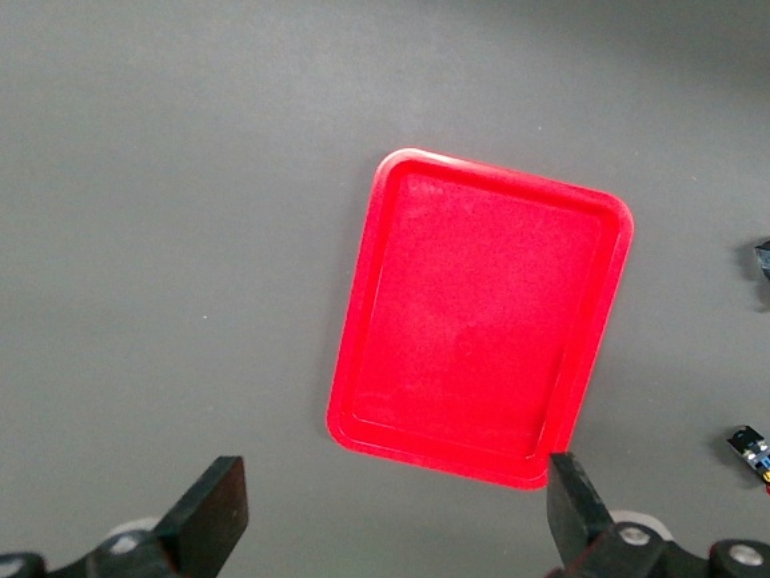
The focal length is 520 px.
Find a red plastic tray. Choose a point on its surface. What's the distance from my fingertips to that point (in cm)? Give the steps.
Where the fingertips would meet: at (398, 488), depth ~ 16.4 cm
Red plastic tray: at (490, 266), depth ~ 55.4 cm
Ahead = object depth - fingertip depth = 55.4 - 16.4 = 39.0 cm
Right of the fingertips ~ 7.4 cm
Down from the fingertips ~ -9.1 cm
Straight-line distance = sqrt(ahead**2 + right**2 + down**2) = sqrt(39.0**2 + 7.4**2 + (-9.1)**2) = 40.7 cm
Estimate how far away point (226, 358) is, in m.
0.59
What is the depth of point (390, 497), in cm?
61.2
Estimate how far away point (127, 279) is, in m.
0.57
